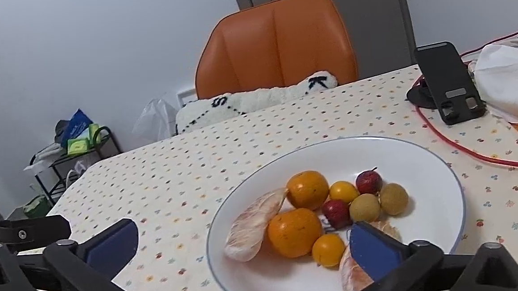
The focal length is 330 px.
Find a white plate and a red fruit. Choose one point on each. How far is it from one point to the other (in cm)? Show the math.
White plate: at (271, 284), depth ≈ 23.9 cm
Red fruit: at (335, 209), depth ≈ 26.1 cm
Difference across the image ≈ 7.6 cm
Depth difference = 26.1 − 23.9 = 2.2 cm
Straight-line distance = √(difference across the image² + depth difference²) = √(7.6² + 2.2²) = 7.9 cm
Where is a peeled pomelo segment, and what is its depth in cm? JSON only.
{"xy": [246, 235], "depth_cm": 24.8}
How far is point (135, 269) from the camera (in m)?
0.316
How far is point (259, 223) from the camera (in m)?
0.256
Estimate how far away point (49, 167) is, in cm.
202.5
